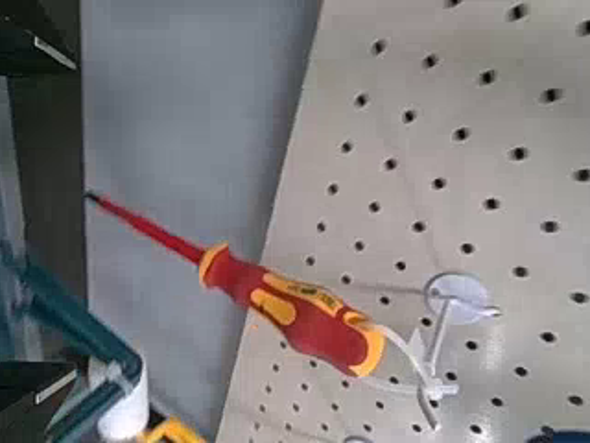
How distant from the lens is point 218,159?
34.0cm

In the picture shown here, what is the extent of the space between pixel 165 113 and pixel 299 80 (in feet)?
0.453

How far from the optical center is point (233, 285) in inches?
7.85

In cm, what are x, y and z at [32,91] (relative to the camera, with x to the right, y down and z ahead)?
(-25.1, -12.5, 36.6)

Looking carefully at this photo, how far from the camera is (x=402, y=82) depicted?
0.733 ft

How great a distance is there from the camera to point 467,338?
25.5 centimetres

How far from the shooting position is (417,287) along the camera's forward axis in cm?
25.8

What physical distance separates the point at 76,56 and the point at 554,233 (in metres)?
0.421

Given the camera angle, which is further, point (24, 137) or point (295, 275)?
point (24, 137)

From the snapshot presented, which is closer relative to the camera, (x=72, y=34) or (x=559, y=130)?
(x=559, y=130)

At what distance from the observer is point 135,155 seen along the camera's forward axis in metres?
0.389

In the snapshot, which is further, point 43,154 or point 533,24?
point 43,154

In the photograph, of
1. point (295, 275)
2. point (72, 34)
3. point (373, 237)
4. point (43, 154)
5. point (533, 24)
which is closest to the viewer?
point (533, 24)

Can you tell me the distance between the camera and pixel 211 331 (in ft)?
1.385

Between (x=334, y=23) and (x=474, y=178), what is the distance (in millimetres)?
116

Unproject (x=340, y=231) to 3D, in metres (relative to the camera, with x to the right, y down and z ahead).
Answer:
(0.030, 0.007, 0.272)

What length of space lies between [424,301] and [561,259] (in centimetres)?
7.7

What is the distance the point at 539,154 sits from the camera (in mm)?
205

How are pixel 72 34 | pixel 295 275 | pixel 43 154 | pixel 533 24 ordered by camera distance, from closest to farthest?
pixel 533 24
pixel 295 275
pixel 72 34
pixel 43 154

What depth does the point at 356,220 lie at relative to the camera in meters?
0.263

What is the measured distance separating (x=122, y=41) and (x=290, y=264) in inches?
9.82

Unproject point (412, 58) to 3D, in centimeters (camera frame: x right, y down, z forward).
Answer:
(6.2, -8.7, 21.7)

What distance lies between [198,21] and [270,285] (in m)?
0.225
